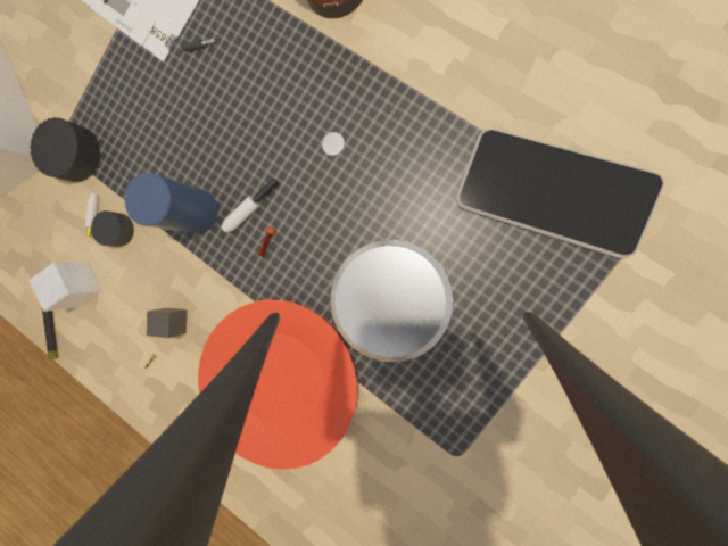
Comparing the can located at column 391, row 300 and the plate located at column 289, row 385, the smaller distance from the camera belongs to the can.
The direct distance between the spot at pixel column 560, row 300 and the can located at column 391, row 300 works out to 0.170 m.
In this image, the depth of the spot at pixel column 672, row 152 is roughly 0.268 m.
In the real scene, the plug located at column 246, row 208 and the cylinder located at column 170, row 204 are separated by 0.065 m, point to point.
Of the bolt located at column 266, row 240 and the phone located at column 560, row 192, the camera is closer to the phone.
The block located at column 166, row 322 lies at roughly 0.330 m from the camera.
